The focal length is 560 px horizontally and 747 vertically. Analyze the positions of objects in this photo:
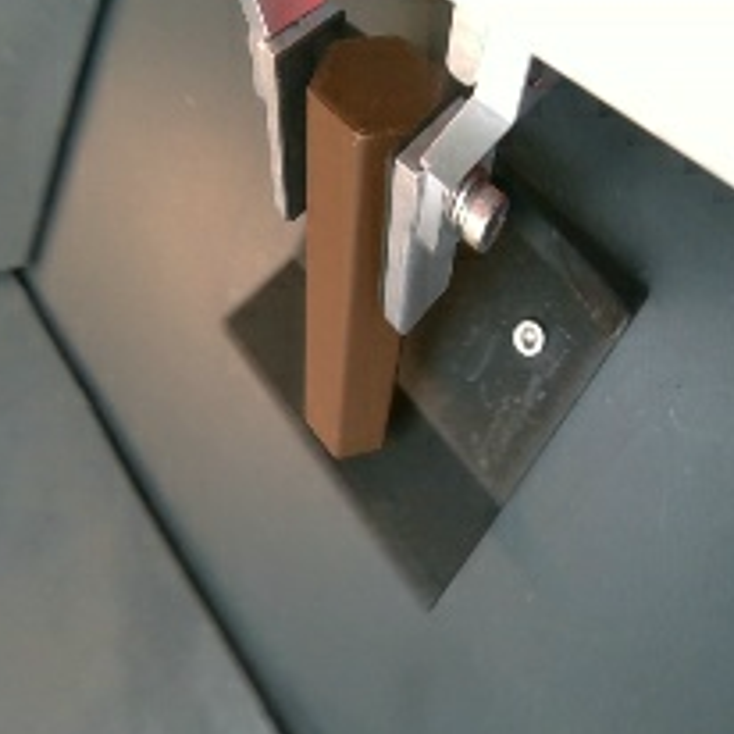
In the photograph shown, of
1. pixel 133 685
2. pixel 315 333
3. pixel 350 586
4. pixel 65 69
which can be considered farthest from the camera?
pixel 65 69

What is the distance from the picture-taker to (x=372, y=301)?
155mm

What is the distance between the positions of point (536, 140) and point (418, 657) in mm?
167

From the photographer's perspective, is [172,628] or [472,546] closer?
[472,546]

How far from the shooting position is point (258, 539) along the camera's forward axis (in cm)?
28.5

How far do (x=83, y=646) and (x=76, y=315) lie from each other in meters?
0.15

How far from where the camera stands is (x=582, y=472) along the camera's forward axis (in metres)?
0.21

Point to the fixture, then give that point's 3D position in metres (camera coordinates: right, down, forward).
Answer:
(521, 390), at (0.056, 0.006, 0.206)

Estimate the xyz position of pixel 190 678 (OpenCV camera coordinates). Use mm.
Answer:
(-91, 120, 282)

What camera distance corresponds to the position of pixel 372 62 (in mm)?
134

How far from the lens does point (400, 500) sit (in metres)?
0.21

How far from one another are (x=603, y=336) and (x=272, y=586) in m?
0.18

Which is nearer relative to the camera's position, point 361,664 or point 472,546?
point 472,546

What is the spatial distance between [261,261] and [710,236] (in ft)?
0.59

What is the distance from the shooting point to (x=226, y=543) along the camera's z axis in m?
0.30

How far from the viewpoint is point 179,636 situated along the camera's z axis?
28.9 cm

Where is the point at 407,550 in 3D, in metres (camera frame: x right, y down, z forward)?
(0.015, 0.050, 0.204)

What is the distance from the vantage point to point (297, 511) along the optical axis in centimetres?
27.1
